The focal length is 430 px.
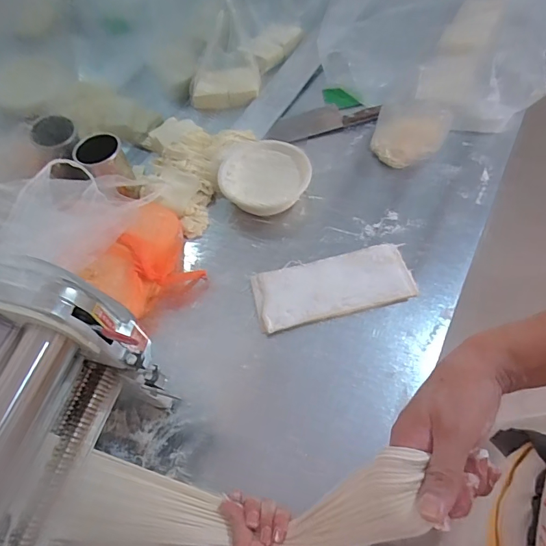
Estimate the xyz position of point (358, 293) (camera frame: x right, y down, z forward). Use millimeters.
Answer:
(157, 37, 789)

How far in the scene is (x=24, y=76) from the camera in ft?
4.32

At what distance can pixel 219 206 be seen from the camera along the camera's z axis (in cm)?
96.4

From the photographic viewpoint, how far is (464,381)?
13.33 inches

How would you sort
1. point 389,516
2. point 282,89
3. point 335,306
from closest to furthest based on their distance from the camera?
point 389,516 < point 335,306 < point 282,89

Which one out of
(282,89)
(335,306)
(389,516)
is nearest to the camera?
(389,516)

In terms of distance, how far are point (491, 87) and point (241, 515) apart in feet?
3.53

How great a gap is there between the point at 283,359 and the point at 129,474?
0.31 meters

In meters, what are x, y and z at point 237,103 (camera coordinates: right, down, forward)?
(-0.096, -0.454, 1.149)

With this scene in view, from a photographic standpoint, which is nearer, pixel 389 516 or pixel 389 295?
pixel 389 516

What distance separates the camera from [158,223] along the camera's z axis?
2.850ft

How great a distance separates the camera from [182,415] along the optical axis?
2.299 feet

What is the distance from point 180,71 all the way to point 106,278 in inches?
27.43

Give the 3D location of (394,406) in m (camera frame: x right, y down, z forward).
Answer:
(0.199, 0.218, 0.696)

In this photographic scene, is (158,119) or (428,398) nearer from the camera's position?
(428,398)

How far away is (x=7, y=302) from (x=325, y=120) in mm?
890

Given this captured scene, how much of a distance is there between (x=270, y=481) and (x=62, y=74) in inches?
52.56

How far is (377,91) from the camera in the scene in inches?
46.24

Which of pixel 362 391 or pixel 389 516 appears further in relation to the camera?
pixel 362 391

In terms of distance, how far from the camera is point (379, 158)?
1.00 metres

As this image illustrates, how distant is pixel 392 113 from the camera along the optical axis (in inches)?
38.30

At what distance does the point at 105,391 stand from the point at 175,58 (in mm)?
937

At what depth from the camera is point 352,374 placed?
71.8cm
